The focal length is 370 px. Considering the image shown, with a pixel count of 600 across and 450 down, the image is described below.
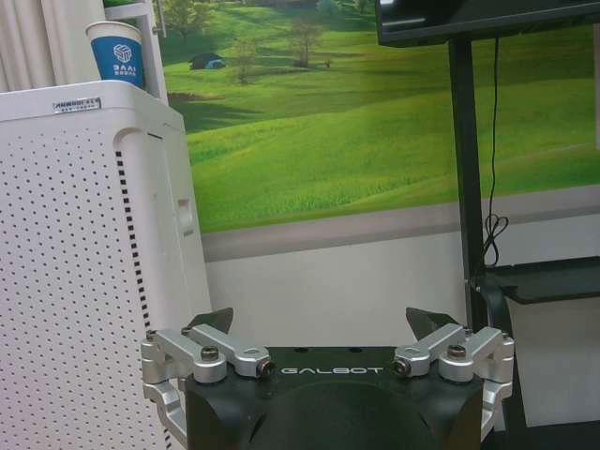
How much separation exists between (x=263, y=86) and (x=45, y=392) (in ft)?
2.71

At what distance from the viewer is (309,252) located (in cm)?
105.5

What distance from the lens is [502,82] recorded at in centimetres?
99.2

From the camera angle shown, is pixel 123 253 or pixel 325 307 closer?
pixel 123 253

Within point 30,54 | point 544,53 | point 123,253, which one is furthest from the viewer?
point 544,53

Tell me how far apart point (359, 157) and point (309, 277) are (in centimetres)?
36.3

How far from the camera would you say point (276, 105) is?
3.291 feet

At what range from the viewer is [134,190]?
56.5cm

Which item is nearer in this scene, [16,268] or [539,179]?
[16,268]

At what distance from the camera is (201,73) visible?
0.99 m

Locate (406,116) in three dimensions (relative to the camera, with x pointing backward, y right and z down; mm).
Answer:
(-1005, 289, -311)

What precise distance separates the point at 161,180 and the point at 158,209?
59 mm

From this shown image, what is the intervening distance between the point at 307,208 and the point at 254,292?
28.4cm

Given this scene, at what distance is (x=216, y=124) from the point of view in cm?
100.9

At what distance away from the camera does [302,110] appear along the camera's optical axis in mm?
1004

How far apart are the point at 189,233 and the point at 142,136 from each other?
24.1cm

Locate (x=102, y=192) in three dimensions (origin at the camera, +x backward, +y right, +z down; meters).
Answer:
(-0.550, -0.295, -0.057)

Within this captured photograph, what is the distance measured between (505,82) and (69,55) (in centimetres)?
110.1

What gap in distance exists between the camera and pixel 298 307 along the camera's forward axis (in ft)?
3.53

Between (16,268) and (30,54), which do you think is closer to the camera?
(16,268)

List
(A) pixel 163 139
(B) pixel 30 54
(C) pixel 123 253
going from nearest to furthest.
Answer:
(C) pixel 123 253 < (A) pixel 163 139 < (B) pixel 30 54

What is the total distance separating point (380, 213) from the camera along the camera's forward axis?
40.91 inches

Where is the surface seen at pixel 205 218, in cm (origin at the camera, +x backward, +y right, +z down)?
(-104.0, -26.5, -3.3)
